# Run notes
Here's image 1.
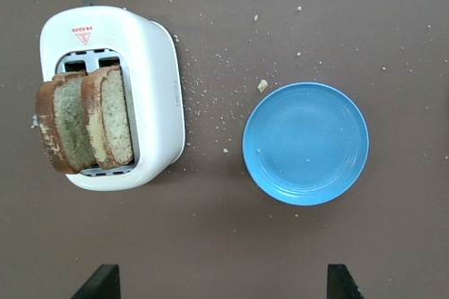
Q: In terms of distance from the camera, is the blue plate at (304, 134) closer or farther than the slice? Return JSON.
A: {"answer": "farther"}
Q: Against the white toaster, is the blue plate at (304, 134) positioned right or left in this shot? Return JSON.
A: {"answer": "right"}
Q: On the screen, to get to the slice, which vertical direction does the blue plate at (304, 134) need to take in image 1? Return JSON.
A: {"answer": "up"}
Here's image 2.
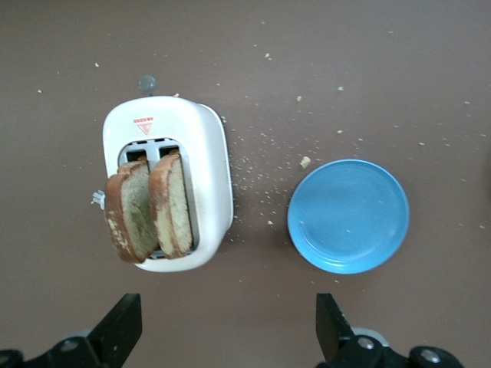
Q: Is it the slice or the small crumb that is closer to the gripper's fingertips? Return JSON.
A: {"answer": "slice"}
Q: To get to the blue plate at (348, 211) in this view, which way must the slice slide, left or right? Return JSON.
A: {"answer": "right"}
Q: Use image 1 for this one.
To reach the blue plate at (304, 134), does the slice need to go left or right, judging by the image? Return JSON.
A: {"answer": "right"}
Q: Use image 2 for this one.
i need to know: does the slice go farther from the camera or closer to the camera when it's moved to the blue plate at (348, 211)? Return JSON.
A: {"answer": "farther"}
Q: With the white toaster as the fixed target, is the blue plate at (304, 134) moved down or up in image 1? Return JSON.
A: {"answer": "up"}
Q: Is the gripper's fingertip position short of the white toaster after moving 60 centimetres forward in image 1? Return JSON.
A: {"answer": false}
